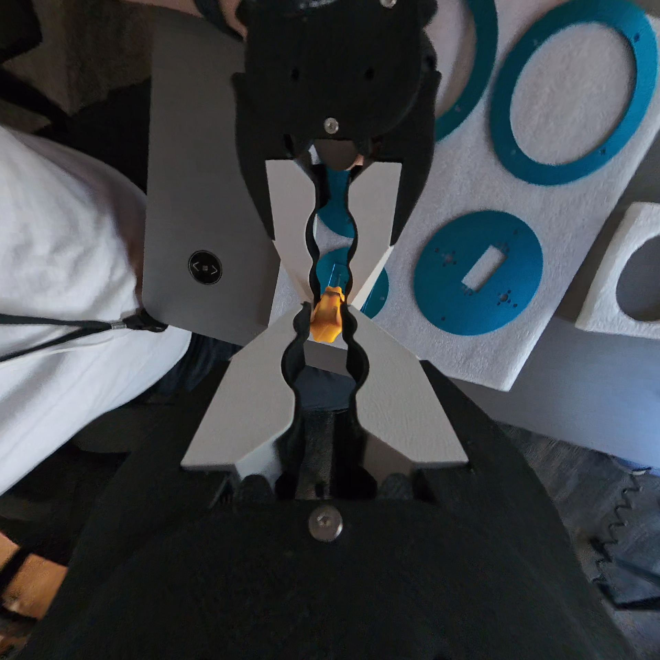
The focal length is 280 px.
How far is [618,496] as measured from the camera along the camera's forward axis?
124.8 centimetres

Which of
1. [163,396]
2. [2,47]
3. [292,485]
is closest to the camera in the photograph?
[2,47]

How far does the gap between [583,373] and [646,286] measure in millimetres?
102

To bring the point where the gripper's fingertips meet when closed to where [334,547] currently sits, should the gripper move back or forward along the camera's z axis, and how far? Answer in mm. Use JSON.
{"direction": "back", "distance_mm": 106}

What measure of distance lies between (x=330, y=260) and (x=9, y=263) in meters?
0.255

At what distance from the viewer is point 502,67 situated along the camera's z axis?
214 millimetres

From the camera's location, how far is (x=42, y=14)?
80.2 centimetres

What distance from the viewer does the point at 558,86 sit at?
21.6 cm

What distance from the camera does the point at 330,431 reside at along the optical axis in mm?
1225

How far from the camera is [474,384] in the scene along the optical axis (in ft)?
1.041

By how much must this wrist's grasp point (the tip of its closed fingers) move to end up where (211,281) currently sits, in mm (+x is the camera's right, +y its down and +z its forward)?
(-122, -37, 137)

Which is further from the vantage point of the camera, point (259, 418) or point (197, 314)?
point (197, 314)

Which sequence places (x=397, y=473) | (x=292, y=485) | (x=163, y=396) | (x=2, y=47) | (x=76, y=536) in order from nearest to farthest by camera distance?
1. (x=397, y=473)
2. (x=2, y=47)
3. (x=163, y=396)
4. (x=76, y=536)
5. (x=292, y=485)

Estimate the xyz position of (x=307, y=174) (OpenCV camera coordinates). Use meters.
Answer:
(-0.011, -0.079, 0.140)

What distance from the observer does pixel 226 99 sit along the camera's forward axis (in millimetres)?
233

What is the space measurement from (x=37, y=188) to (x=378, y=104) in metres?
0.298

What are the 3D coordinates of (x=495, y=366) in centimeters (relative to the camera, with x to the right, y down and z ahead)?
(18.2, 4.0, 30.4)

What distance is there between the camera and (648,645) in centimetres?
161.3

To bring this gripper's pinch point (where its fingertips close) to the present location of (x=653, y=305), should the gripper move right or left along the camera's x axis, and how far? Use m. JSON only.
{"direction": "right", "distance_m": 0.324}

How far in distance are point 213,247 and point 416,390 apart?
26.2 cm

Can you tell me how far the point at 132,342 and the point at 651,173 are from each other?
0.518 metres

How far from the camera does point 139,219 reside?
1.036ft

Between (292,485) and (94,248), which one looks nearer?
(94,248)

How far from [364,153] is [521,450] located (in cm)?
145.9

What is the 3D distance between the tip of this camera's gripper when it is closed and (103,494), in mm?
116

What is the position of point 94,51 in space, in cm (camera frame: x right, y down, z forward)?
(-70.0, -82.9, 82.4)

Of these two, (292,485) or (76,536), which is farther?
(292,485)
